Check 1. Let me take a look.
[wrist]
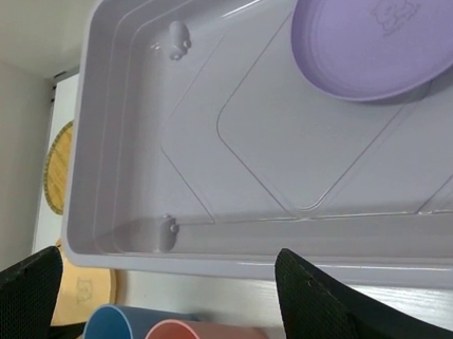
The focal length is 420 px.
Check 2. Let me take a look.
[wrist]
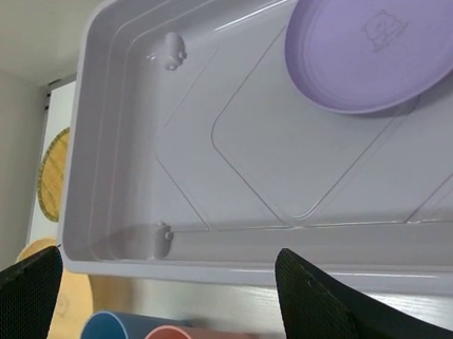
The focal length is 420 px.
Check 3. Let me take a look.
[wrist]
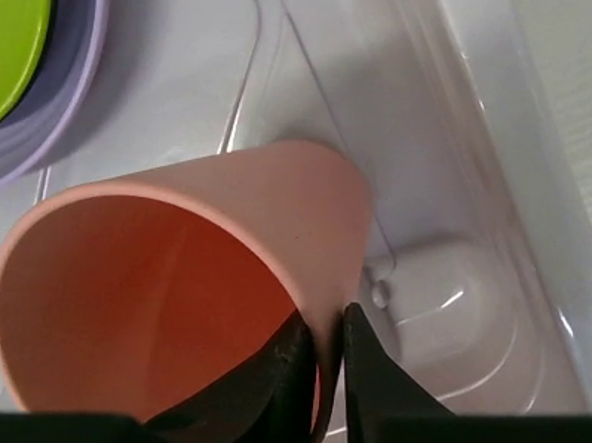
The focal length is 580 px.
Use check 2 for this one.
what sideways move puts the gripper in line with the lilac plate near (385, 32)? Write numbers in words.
Twenty-one centimetres to the right.
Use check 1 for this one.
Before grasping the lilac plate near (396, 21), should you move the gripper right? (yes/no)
Yes.
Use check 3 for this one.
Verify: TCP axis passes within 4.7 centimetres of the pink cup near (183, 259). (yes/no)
No.
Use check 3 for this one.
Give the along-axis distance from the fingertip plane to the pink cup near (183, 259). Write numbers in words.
Four centimetres.
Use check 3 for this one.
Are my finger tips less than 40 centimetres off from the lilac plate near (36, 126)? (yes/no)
Yes.
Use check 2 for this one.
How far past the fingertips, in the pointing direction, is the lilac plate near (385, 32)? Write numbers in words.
Thirty-three centimetres.
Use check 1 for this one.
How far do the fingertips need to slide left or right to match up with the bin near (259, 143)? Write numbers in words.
Nine centimetres to the right.
